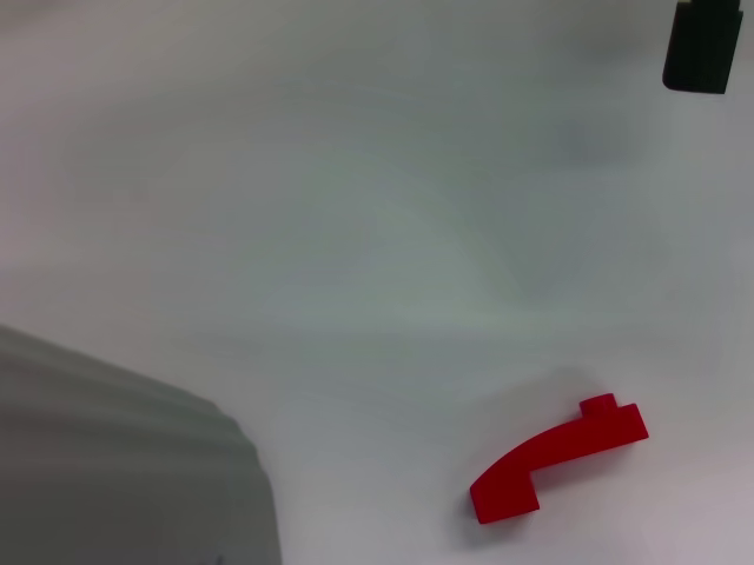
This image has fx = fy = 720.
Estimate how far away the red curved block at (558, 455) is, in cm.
18.4
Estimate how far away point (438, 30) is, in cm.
22.9
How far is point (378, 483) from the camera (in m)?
0.201
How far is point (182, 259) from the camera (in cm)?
22.5
